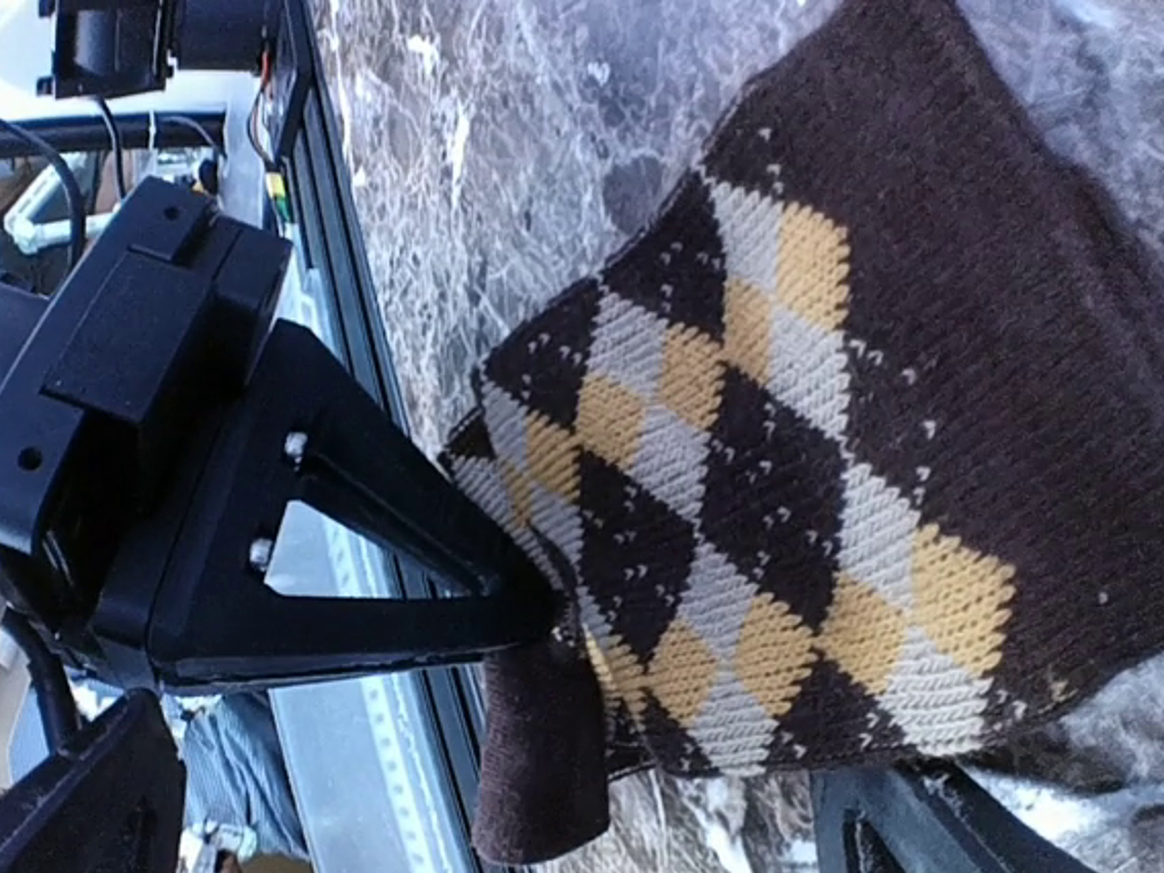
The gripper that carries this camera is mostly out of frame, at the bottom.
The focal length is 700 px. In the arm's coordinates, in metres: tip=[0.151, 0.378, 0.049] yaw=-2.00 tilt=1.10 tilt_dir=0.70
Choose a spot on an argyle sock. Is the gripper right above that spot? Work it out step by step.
Argyle sock: at (781, 431)
Going straight down, the gripper lands at: (692, 780)
Error right in the image: about 0.015 m
Error up in the image: about 0.061 m
Image right, in the arm's axes = (cos(yaw), sin(yaw)) = (cos(-2.00), sin(-2.00)) = (-0.416, -0.909)
Image up, in the arm's axes = (-sin(yaw), cos(yaw)) = (0.909, -0.416)
Move = error right * image right + error up * image up = 0.015 * (-0.416, -0.909) + 0.061 * (0.909, -0.416) = (0.049, -0.039) m
Target = tip + move = (0.151, 0.378) + (0.049, -0.039) = (0.200, 0.339) m
Distance to move = sqrt(0.049^2 + (-0.039)^2) = 0.063 m
Lined up (within 0.02 m)? 0.063 >= 0.02, so no
